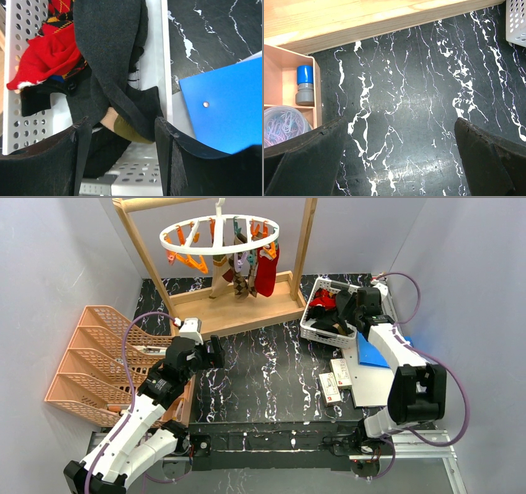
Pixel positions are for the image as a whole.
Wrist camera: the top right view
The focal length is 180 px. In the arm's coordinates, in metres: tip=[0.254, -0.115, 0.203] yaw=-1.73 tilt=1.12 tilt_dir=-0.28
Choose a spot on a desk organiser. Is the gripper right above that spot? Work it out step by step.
Desk organiser: at (284, 72)
Spot straight below the gripper: (377, 131)
Gap right in the picture ≈ -0.165 m
Gap up in the picture ≈ 0.097 m
Picture right, in the arm's axes = (cos(yaw), sin(yaw)) = (cos(-1.73), sin(-1.73)) = (-0.159, -0.987)
Picture up, in the arm's axes = (-sin(yaw), cos(yaw)) = (0.987, -0.159)
Move = gap right · picture right + gap up · picture up = -0.165 · (-0.159, -0.987) + 0.097 · (0.987, -0.159) = (0.122, 0.147) m
Goal = tip + move = (0.254, -0.115) + (0.122, 0.147) = (0.376, 0.032) m
Length of the move = √(0.122² + 0.147²) = 0.191 m
Lined up (within 0.02 m)? 0.191 ≥ 0.02, so no
